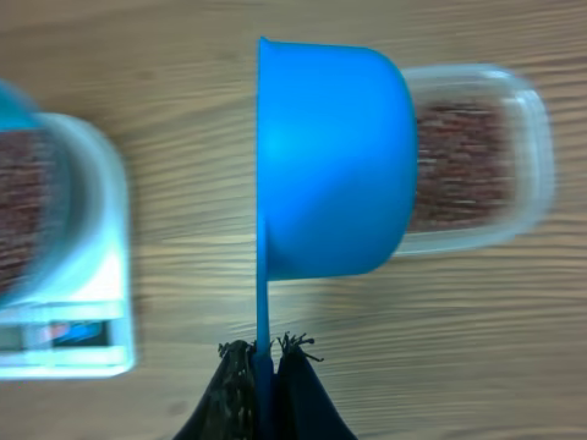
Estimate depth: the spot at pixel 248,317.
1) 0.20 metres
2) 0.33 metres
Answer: 2)
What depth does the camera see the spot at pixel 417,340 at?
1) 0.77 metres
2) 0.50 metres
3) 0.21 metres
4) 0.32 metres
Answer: 4)
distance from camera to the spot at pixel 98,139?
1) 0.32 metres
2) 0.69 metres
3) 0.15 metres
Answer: 1)
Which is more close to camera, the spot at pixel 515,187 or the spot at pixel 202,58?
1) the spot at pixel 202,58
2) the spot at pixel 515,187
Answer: 2)
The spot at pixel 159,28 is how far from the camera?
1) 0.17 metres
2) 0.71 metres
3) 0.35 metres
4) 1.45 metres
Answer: 3)
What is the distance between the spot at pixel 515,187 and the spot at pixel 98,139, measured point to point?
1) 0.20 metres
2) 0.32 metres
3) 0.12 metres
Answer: 2)
